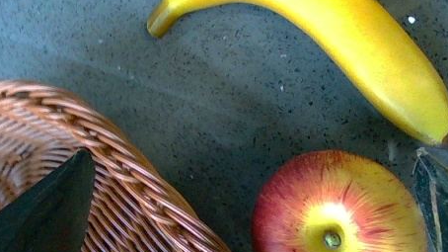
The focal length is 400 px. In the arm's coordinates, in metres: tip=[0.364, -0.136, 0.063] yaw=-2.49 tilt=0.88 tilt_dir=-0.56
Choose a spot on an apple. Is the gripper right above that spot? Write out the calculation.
Apple: pixel (338, 233)
Spot straight below the gripper: (299, 177)
Gap right in the picture ≈ 0.014 m
Gap up in the picture ≈ -0.022 m
Picture right, in the arm's axes = (cos(yaw), sin(yaw)) = (cos(-2.49), sin(-2.49)) = (-0.795, -0.606)
Picture up, in the arm's axes = (-sin(yaw), cos(yaw)) = (0.606, -0.795)
Move = gap right * picture right + gap up * picture up = 0.014 * (-0.795, -0.606) + (-0.022) * (0.606, -0.795) = (-0.024, 0.009) m
Target = tip + move = (0.364, -0.136) + (-0.024, 0.009) = (0.340, -0.127) m
Length of the move = sqrt((-0.024)^2 + 0.009^2) = 0.026 m
Lined up (within 0.02 m)? 0.026 >= 0.02, so no
